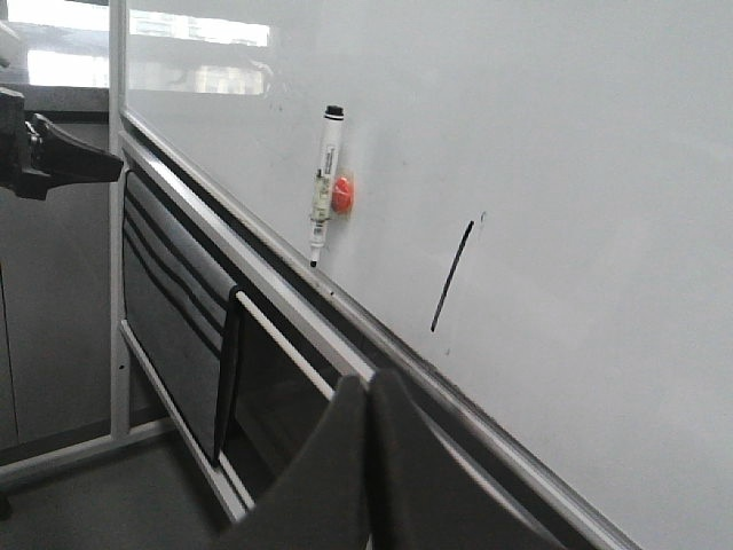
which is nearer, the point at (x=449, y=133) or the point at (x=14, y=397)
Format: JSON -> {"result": "point at (x=449, y=133)"}
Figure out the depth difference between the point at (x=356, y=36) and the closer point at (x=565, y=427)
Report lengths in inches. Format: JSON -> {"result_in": 4.0}
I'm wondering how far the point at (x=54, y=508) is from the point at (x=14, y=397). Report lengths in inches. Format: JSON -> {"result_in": 10.8}
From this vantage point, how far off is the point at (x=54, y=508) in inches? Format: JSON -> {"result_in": 46.4}
